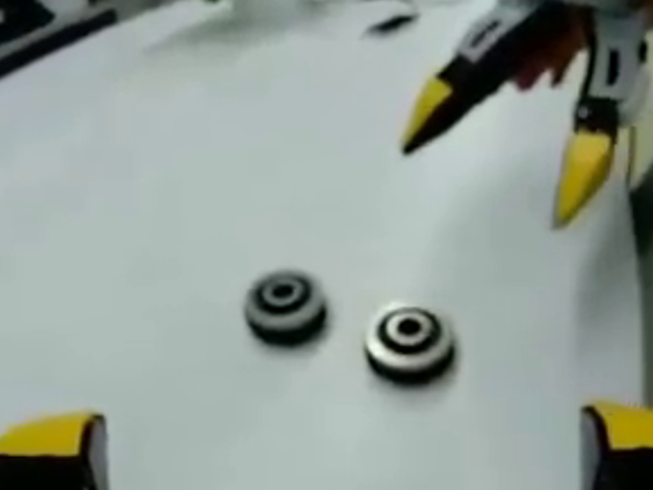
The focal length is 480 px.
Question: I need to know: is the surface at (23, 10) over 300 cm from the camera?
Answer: no

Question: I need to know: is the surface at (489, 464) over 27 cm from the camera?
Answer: no

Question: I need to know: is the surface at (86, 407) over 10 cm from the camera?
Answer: yes

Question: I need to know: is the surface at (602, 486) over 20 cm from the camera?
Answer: no

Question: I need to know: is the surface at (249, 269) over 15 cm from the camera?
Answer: yes

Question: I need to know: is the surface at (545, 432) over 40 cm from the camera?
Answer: no

